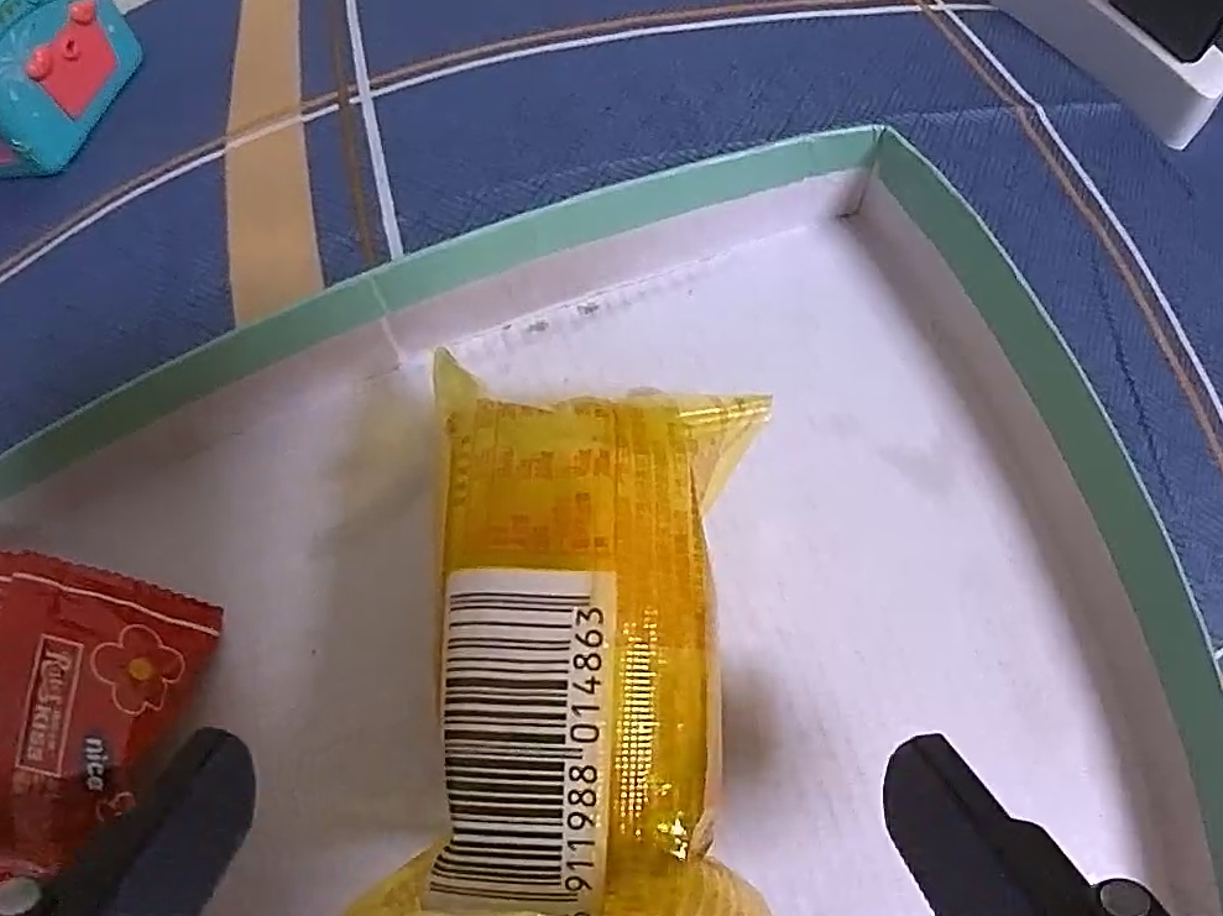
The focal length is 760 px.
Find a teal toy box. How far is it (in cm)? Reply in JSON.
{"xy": [6, 38], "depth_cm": 17.1}
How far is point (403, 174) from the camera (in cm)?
19.1
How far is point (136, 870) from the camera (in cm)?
7.0
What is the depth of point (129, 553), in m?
0.168
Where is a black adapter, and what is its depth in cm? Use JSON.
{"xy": [1119, 1], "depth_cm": 16.3}
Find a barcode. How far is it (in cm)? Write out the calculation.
Position in the image: (575, 669)
Edges: (443, 737), (610, 746)
Size in the image = √((610 - 443)² + (746 - 737)²) = 167 px
True size ≈ 2.2 cm
Depth = focal length · true size / size in the image = 760 · 2.2 / 167 = 10.0 cm
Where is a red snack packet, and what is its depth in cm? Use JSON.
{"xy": [37, 706], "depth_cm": 11.8}
